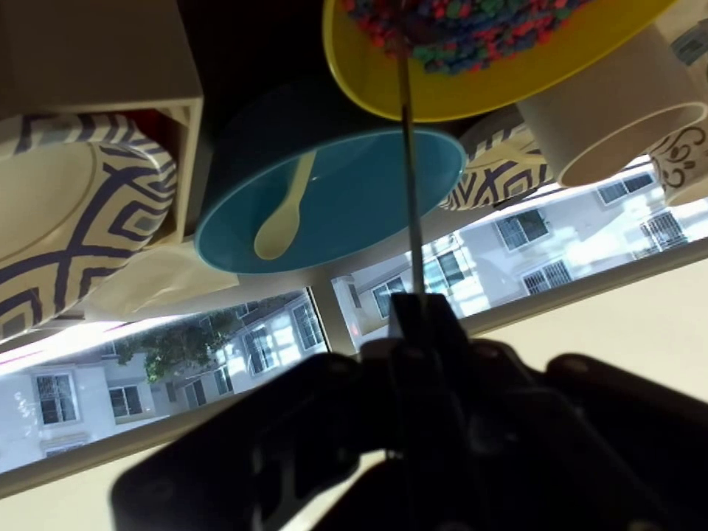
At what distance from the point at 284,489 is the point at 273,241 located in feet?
0.969

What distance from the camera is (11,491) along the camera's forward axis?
869mm

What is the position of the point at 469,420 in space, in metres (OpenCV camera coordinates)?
(0.024, 0.033, 0.117)

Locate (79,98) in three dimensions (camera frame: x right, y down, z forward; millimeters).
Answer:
(-97, -59, 186)

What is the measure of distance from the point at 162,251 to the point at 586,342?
2.780 ft

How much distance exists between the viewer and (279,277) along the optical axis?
62.3 centimetres

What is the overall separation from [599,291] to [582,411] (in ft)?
3.408

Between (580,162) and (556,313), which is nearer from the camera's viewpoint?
(580,162)

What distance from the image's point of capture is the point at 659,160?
40.5 cm

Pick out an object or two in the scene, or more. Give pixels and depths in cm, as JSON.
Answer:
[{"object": "pale spoon", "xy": [279, 228], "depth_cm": 38.3}, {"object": "round blue bowl", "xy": [350, 214], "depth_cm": 41.4}]

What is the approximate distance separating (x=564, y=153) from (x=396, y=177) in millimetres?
129

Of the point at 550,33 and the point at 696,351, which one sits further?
the point at 696,351

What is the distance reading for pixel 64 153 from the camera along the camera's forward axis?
245 millimetres

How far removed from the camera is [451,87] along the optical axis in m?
0.275

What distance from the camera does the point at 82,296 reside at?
0.288 metres

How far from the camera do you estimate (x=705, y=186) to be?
39.5 cm

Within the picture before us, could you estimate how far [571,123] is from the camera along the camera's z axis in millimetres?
286

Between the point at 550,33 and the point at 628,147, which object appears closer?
the point at 550,33
